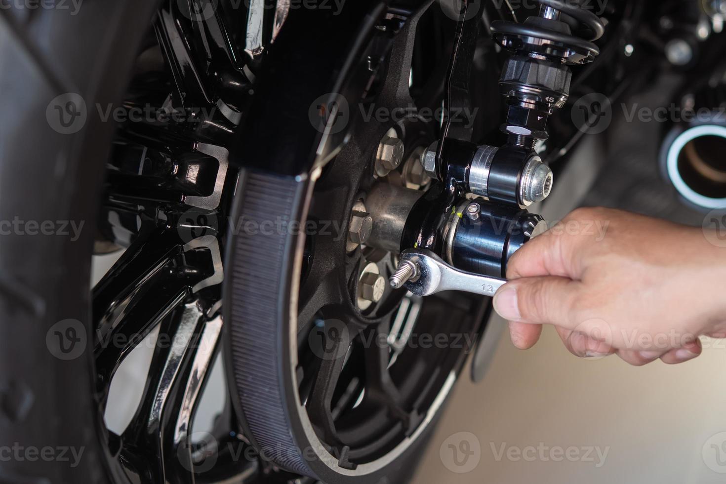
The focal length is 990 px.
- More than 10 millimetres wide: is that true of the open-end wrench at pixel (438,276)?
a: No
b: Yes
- b
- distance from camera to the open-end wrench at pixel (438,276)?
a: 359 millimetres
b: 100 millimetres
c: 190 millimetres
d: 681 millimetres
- d
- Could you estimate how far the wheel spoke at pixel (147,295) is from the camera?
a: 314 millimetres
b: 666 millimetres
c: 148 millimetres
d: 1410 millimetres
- b
